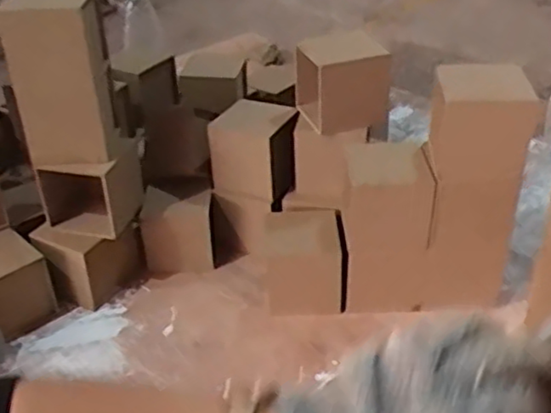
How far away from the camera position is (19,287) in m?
0.956

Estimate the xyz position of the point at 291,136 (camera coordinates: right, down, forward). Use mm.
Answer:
(24, -106, 1003)

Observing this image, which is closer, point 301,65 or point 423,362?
point 423,362

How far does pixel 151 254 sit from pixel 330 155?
1.062 feet

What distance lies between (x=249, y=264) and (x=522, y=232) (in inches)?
18.41

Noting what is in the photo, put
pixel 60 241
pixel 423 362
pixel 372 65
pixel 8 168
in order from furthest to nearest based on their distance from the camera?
pixel 8 168 > pixel 60 241 > pixel 372 65 > pixel 423 362

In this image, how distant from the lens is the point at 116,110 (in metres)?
1.037

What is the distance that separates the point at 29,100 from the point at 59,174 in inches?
4.76

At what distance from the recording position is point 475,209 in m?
0.894

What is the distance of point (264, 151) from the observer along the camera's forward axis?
1.008m

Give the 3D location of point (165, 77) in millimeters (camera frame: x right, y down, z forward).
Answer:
(-207, -242, 1242)

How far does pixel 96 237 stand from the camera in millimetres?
998

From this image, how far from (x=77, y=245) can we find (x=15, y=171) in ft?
1.425

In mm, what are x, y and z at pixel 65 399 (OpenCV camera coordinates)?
(-109, 101, 342)

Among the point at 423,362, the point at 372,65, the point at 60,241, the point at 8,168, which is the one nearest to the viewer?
the point at 423,362

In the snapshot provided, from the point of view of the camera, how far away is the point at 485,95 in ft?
2.666

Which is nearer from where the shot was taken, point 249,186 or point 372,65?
point 372,65

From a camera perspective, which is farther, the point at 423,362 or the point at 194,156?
the point at 194,156

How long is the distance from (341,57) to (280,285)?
14.41 inches

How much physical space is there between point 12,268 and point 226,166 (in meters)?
0.357

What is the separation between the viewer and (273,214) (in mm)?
1020

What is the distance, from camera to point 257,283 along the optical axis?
1.060 m

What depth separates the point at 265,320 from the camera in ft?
3.195
